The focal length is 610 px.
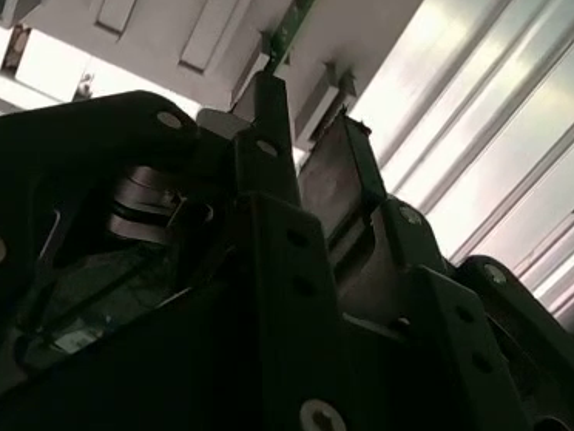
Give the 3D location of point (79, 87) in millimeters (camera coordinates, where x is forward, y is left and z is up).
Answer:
(324, 113, 70)

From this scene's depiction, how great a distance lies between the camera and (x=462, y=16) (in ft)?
0.955

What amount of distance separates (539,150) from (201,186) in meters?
0.271

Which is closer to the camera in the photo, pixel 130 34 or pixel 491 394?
pixel 491 394

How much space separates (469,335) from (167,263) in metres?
0.054

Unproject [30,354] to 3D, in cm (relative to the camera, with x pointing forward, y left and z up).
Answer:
(7.4, 3.1, -1.7)

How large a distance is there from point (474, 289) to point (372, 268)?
2.0cm

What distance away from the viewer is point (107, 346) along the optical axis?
0.230ft

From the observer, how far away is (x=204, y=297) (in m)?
0.083

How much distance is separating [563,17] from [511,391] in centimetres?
26.1

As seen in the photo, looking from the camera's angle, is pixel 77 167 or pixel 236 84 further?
pixel 236 84

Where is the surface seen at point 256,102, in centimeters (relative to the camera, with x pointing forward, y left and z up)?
(13.5, 0.7, 2.5)

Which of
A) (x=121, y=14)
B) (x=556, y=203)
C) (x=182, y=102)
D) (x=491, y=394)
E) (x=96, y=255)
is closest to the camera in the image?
(x=491, y=394)

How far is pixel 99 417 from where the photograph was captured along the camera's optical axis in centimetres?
6.3

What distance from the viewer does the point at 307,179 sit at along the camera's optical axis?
0.157 meters

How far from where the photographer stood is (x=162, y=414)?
67 mm

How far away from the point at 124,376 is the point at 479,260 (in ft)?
0.262

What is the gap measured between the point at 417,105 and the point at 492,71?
0.134 ft

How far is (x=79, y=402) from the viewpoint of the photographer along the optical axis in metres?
0.063

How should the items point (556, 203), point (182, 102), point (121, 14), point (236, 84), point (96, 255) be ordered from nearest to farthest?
point (96, 255), point (121, 14), point (236, 84), point (182, 102), point (556, 203)

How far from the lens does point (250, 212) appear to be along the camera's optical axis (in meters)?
0.092

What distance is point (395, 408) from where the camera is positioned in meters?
0.083

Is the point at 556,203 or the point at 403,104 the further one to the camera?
the point at 556,203
